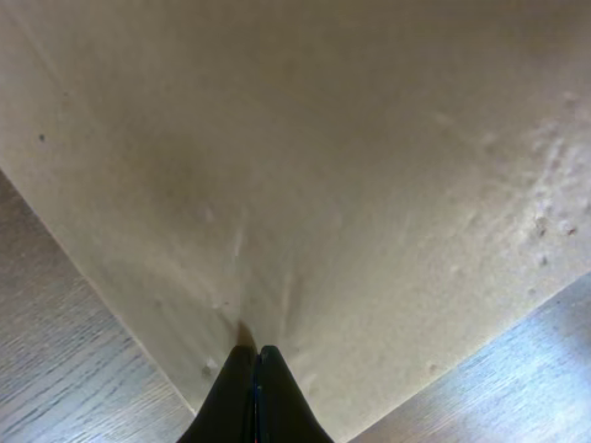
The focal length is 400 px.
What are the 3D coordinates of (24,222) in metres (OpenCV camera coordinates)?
(-0.129, 0.000, 0.179)

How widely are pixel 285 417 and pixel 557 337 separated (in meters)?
0.32

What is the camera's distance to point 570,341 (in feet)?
1.02

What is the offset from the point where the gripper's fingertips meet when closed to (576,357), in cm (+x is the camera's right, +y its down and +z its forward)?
(22.1, 6.9, 22.3)

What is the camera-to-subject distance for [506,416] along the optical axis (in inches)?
12.40

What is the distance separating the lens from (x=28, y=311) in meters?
0.19

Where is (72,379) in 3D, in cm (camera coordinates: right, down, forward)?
(-12.2, 8.6, 20.7)

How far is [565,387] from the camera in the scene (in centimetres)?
32.4

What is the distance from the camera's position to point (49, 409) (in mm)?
207

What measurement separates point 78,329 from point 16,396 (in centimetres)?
5.1

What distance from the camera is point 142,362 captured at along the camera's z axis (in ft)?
0.71

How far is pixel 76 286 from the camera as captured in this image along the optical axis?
194 millimetres

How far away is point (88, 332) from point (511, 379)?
0.959 feet

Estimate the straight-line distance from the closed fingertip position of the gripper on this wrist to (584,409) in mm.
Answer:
361

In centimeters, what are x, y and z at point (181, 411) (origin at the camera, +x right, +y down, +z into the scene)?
(-6.8, 11.3, 23.2)

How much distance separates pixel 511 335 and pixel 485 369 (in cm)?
3.0

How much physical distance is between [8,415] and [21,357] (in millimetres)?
37

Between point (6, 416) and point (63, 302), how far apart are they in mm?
75

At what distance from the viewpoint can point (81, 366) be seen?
20.6 centimetres

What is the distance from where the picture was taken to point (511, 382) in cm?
30.6
